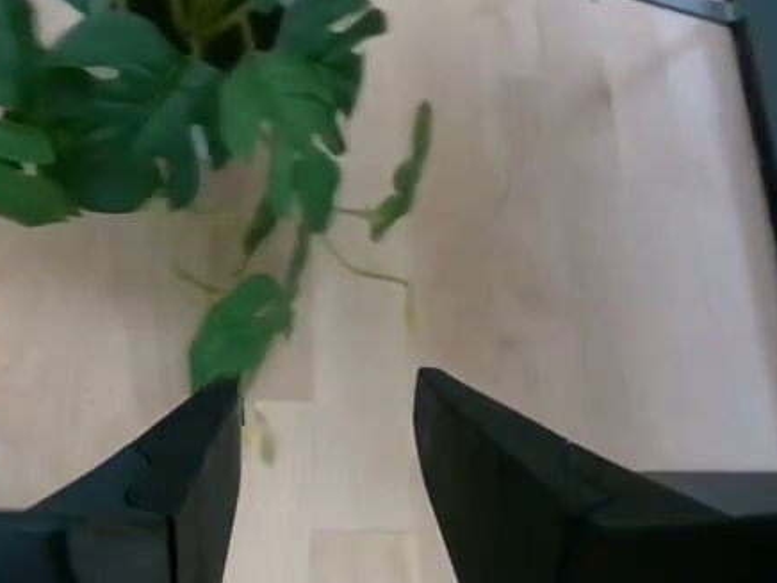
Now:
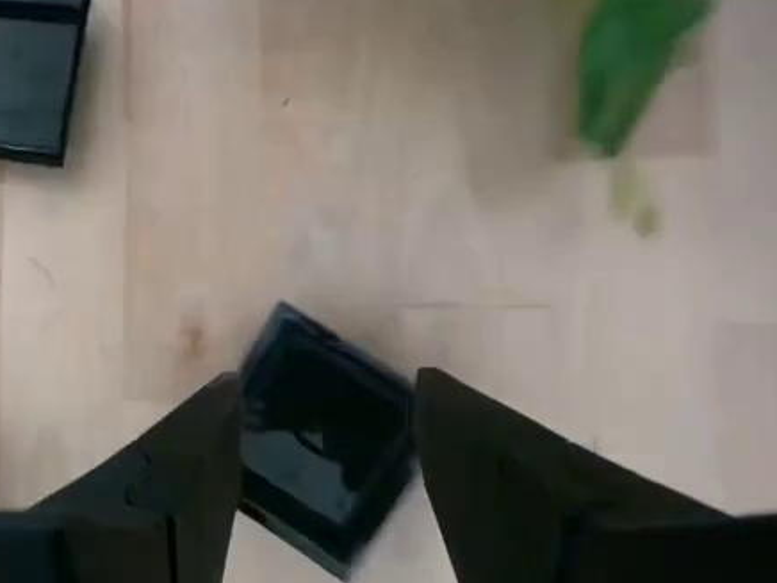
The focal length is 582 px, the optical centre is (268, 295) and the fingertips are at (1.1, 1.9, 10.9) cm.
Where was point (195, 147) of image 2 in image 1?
out of view
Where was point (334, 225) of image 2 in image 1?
[6, 439]
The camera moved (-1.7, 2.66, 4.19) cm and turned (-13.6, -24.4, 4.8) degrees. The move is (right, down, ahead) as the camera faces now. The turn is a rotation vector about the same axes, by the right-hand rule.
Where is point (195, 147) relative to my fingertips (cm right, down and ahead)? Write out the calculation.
Match in image 1: out of view, so can't triangulate
Estimated depth ≈ 20.1 cm
Right of the camera = (x - centre x) × depth / focal length = (195 - 268) × 20.1 / 582 = -2.5 cm
Down from the camera = (y - centre y) × depth / focal length = (147 - 295) × 20.1 / 582 = -5.1 cm
From the fingertips = (right, down, depth) - fingertips = (-2.5, -5.1, 20.1) - (1.1, 1.9, 10.9) = (-3.6, -7.0, 9.2) cm
If I closed now, would that point be between the fingertips? no
